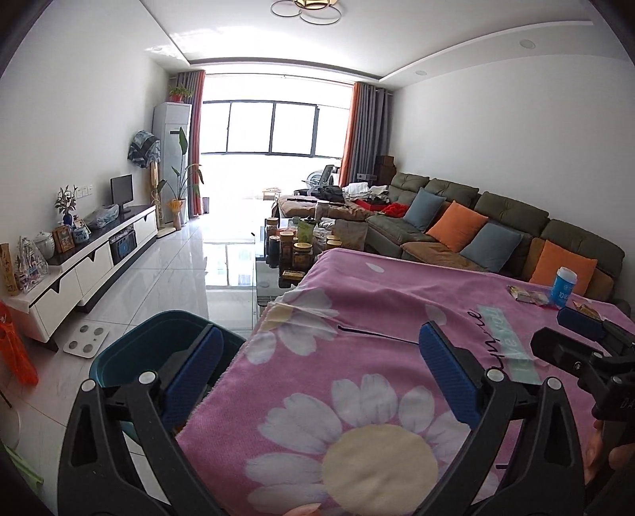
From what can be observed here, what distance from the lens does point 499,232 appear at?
4.394 ft

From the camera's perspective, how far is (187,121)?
2503mm

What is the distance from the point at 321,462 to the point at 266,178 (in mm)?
4843

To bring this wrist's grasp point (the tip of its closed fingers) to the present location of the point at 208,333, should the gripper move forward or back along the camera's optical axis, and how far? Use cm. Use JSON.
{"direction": "back", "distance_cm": 3.7}

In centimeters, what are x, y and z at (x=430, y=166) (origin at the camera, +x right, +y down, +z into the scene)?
(132.0, -108.7, 259.7)

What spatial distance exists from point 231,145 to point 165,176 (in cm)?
205.3

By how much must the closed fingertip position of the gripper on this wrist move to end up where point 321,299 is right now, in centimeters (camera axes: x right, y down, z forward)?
(0.2, 1.8, 16.7)

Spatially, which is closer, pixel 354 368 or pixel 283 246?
pixel 354 368

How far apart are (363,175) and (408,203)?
44.17 inches

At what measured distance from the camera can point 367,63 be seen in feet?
7.972

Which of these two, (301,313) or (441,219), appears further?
(441,219)

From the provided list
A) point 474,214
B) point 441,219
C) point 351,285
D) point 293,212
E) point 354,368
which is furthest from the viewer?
point 293,212

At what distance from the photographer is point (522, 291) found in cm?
34.3

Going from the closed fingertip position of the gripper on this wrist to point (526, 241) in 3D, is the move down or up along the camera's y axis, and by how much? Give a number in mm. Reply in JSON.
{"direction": "up", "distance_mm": 134}

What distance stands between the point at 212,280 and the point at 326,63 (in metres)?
3.123

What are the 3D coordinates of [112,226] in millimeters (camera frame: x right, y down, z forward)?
(-1703, -241, 1448)

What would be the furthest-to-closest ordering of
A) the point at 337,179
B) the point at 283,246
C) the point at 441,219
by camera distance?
the point at 337,179, the point at 441,219, the point at 283,246

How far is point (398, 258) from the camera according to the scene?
5.970 ft

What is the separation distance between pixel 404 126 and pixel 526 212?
2397 millimetres

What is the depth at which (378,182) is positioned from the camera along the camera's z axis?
11.133ft

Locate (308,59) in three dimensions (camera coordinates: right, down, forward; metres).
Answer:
(-0.155, -2.646, 2.502)

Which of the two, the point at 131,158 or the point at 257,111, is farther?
the point at 257,111

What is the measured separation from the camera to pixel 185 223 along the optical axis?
118.54 inches

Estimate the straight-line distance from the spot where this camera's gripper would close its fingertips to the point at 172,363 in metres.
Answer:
0.080

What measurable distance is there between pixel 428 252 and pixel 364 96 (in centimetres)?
290.0

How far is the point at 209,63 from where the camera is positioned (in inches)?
89.39

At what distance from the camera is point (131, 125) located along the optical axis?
1810mm
